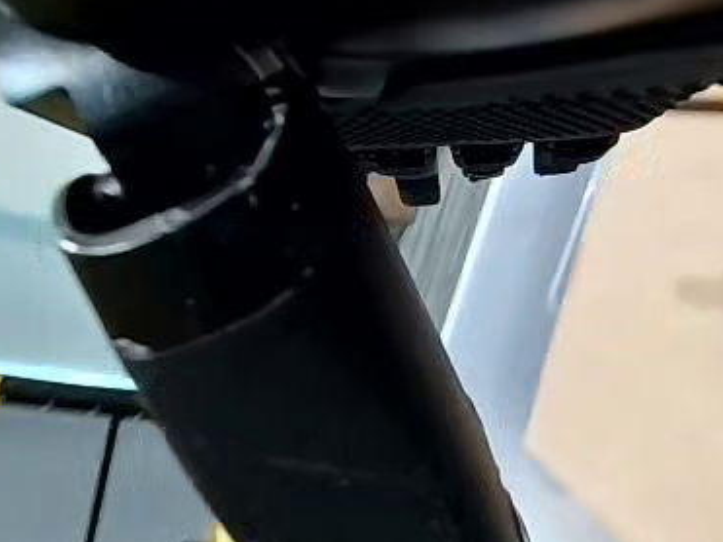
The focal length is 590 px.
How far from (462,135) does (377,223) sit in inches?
0.85

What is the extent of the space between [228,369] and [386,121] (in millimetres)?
37

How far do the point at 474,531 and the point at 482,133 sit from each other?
56mm

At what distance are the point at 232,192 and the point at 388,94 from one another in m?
0.021

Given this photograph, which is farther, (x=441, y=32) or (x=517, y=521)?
(x=517, y=521)

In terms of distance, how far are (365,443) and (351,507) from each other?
0.034 ft

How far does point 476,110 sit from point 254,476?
54 millimetres

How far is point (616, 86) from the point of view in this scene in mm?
68

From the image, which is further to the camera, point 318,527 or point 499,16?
point 318,527

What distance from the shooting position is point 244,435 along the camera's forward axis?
71 mm

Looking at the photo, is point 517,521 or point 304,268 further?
point 517,521

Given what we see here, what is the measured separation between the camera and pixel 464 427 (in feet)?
0.266

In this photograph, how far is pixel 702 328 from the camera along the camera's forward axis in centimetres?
32.3

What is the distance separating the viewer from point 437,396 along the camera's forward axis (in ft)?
0.251

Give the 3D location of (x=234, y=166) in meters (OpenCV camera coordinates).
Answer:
(-0.013, -0.011, 0.064)

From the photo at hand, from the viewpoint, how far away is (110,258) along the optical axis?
0.209 feet

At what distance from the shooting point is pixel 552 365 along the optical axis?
0.432 m

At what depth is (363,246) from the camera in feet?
0.226

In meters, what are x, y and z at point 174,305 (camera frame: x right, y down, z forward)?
(-0.020, 0.004, 0.065)

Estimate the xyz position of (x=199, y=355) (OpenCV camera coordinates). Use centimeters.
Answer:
(-1.8, 0.9, 6.7)

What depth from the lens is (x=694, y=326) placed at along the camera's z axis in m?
0.327
